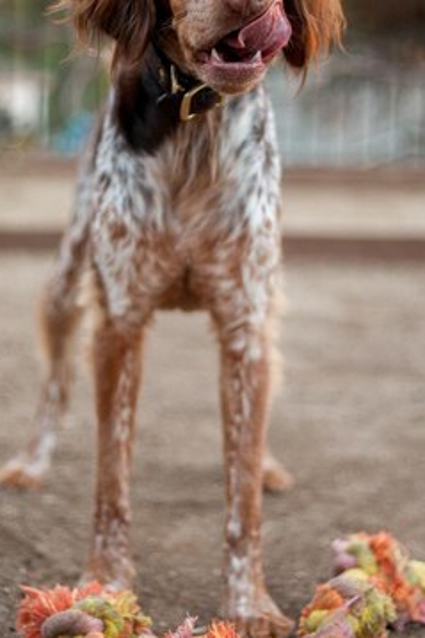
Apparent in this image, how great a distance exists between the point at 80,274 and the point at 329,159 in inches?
243

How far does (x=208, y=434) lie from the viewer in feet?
11.9

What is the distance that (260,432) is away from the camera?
2529 mm

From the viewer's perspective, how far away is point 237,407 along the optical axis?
2.52 metres

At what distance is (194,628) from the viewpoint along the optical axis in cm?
236

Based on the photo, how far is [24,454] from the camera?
129 inches

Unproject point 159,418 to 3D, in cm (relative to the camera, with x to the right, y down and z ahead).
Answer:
(-17, 31, 376)

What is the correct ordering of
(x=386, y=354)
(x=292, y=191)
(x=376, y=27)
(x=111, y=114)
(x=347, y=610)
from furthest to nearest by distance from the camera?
(x=376, y=27)
(x=292, y=191)
(x=386, y=354)
(x=111, y=114)
(x=347, y=610)

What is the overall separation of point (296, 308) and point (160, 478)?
2.09 meters

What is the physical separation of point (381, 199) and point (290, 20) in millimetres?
4947

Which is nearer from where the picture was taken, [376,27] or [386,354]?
[386,354]

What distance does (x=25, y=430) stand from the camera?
3600 mm

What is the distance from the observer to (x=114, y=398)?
259 cm

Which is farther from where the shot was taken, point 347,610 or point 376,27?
point 376,27

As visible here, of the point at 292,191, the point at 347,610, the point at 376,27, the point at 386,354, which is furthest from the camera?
the point at 376,27

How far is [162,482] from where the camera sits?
3.22 metres

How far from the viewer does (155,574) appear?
2.65 m

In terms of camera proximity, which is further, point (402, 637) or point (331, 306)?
point (331, 306)

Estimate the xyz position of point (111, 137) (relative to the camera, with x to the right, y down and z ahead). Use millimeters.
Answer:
(-232, -416, 2715)

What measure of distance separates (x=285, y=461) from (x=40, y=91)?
5869mm

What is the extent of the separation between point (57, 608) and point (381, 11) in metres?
7.76

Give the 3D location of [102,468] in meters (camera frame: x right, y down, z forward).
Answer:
(-0.24, 0.32, 2.59)

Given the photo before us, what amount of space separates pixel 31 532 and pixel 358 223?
4043 mm
